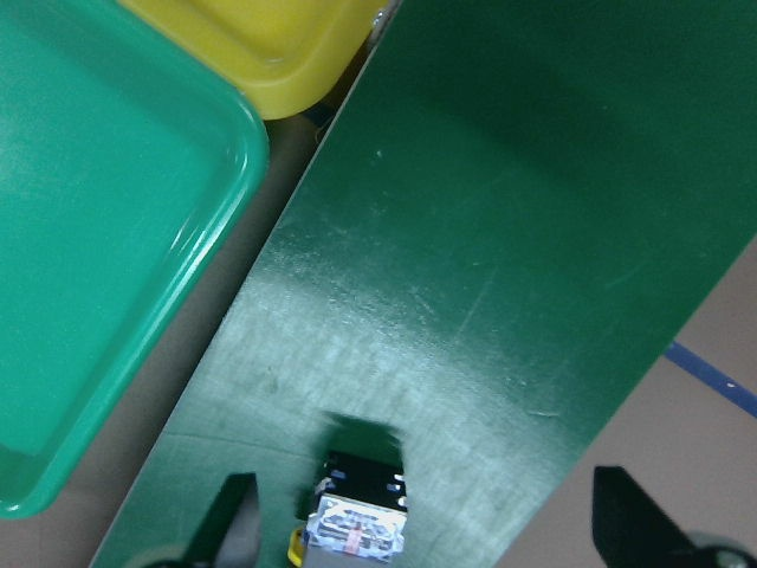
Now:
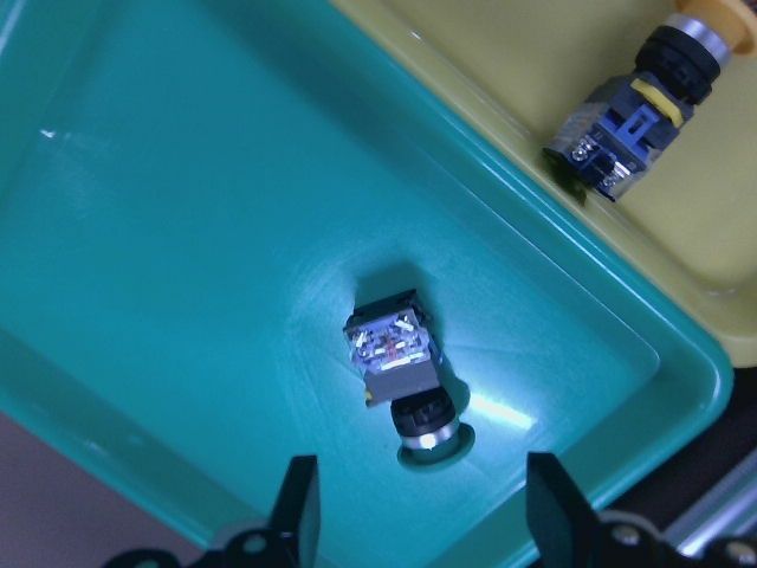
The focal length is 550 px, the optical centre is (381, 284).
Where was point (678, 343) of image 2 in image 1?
[198, 95]
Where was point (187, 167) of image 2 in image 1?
out of view
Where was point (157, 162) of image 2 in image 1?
out of view
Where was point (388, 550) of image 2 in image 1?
[16, 399]
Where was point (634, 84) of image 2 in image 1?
out of view
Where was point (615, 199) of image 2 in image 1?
out of view
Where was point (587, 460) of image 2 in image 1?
[172, 259]
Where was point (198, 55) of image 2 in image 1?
out of view
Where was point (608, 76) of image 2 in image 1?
out of view
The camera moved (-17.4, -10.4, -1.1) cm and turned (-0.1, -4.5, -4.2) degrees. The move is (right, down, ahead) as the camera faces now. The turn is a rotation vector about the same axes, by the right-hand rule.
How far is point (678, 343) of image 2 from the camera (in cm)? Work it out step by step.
In image 1: (198, 95)
Lens distortion: small
With the camera's turn undone = (198, 95) rotated by (0.1, 4.5, 4.2) degrees = (259, 87)
Shift in x = 259 − 678 = -419 px
Pixels from centre = 259 − 381 = -122 px
Depth = (focal length × move right − pixels from centre × move ahead) ÷ shift = (550 × (-17.4) − (-122) × (-1.1)) ÷ (-419) = (-9570 − 134.2) ÷ (-419) = -9704.2 ÷ (-419) = 23.2 cm
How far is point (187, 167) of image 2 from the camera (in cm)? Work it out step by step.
In image 1: out of view, so can't triangulate
Estimated depth ≈ 24.9 cm
